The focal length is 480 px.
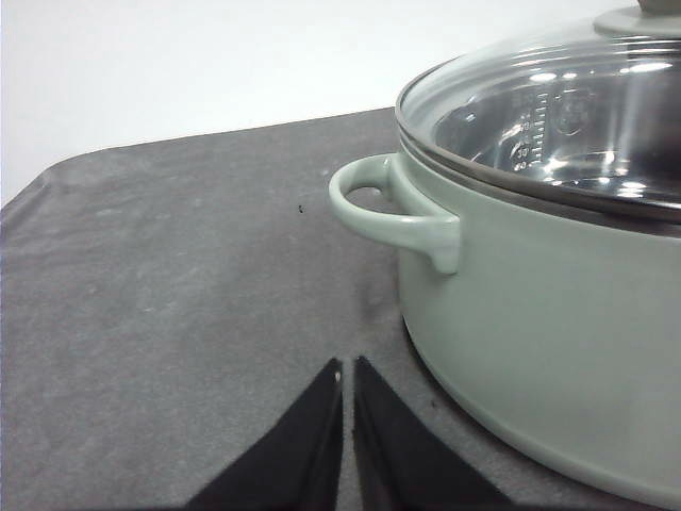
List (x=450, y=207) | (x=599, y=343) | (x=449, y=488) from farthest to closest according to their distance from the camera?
(x=450, y=207)
(x=599, y=343)
(x=449, y=488)

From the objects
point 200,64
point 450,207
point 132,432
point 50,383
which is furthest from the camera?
point 200,64

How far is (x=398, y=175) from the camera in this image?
217mm

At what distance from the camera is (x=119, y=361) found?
319 millimetres

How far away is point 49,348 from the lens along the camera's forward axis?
337 mm

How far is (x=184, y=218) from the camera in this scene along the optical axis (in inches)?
19.17

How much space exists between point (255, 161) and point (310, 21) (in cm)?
20.8

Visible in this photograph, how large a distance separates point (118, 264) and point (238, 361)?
0.615 ft

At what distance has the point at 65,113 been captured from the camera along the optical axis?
2.192ft

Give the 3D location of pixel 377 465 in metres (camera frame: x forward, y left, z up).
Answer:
(0.082, -0.004, -0.035)

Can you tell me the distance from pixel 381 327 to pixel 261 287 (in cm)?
10.6

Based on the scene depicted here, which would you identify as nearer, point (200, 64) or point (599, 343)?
point (599, 343)

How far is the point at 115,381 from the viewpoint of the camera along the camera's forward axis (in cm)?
30.3

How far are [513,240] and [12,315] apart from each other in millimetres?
388

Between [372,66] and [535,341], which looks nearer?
[535,341]

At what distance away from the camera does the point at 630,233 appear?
134 millimetres

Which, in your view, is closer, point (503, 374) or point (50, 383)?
point (503, 374)

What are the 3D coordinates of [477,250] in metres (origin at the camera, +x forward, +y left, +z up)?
(0.176, -0.045, 0.001)

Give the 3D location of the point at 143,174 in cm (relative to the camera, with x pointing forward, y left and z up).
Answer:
(61.4, 26.7, 10.2)

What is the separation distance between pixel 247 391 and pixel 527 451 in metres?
0.156

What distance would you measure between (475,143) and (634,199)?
0.545ft

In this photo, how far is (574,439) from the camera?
0.184 meters

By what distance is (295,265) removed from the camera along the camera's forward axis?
0.391 meters
